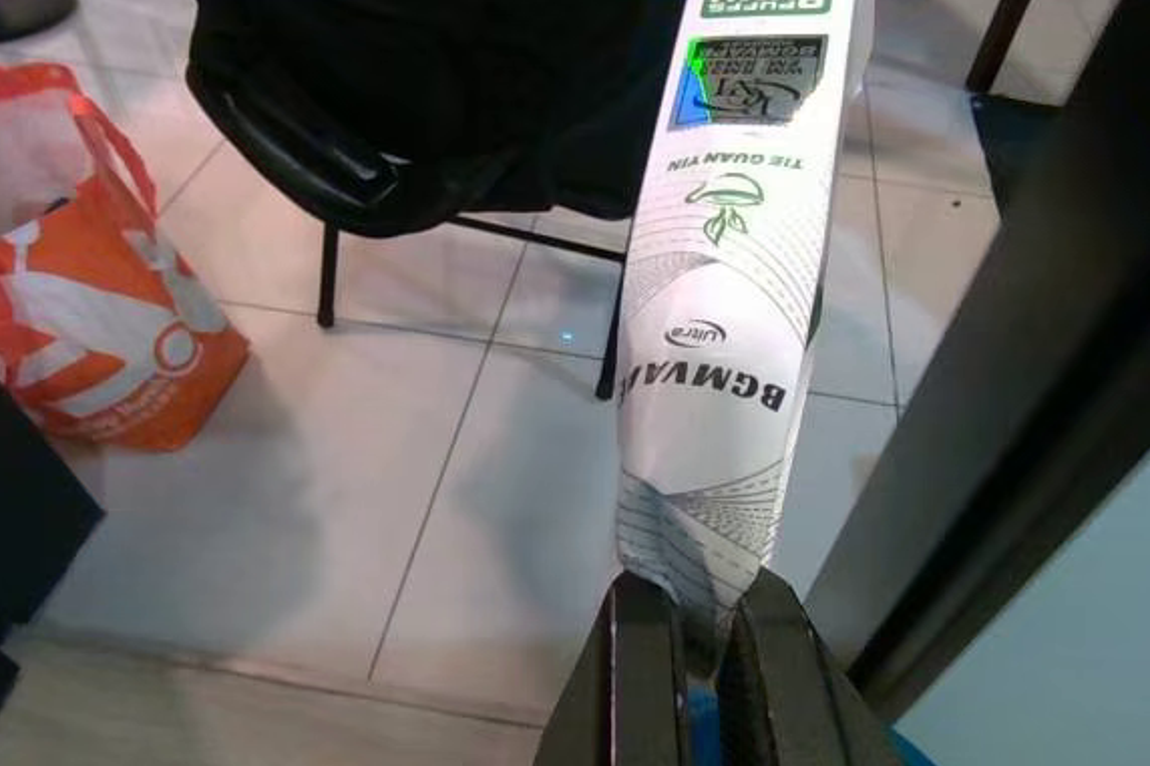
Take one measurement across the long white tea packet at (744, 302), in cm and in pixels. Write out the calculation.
True span ≈ 2.4 cm
Edge pixels: (622, 286), (813, 312)
Span in the image = √((813 − 622)² + (312 − 286)²) = 193 px
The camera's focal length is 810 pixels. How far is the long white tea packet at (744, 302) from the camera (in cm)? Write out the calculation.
Distance = focal length × true span / span in the image = 810 × 2.4 / 193 = 10.1 cm
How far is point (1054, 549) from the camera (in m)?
0.418
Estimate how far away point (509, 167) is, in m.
0.677
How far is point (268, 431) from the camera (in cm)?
100.4
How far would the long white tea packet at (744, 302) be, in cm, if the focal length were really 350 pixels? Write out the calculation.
Distance = focal length × true span / span in the image = 350 × 2.4 / 193 = 4.4 cm
